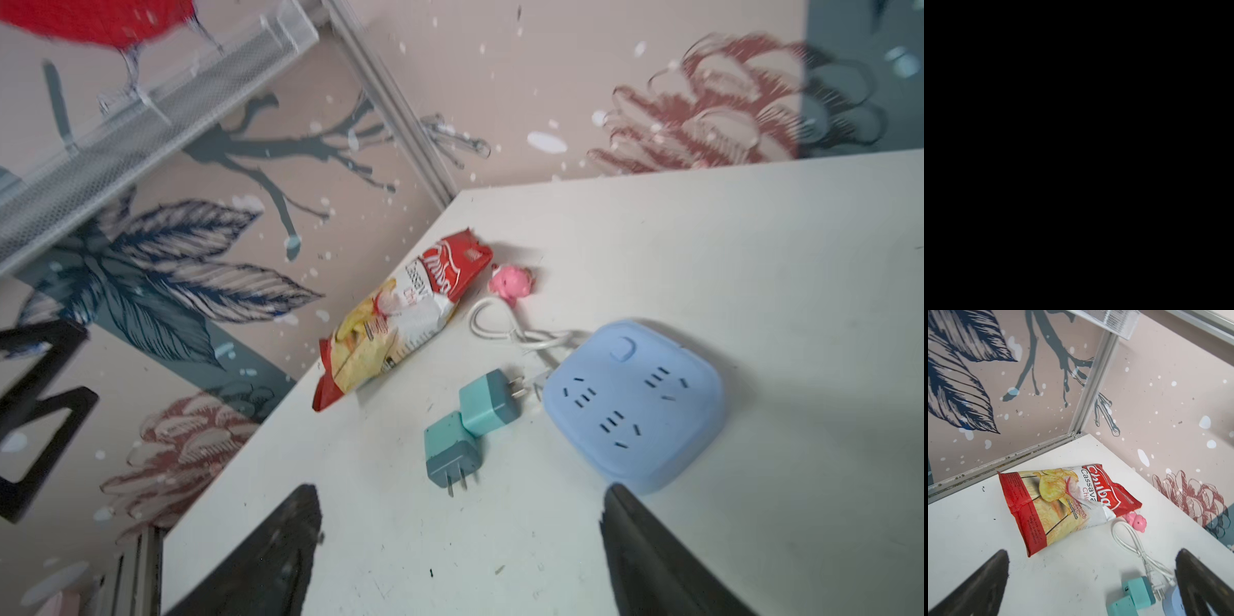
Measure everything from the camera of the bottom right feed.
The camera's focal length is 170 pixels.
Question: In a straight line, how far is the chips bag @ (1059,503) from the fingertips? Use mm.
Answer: 238

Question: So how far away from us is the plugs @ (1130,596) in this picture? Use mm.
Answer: 298

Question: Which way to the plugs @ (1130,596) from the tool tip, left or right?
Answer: right

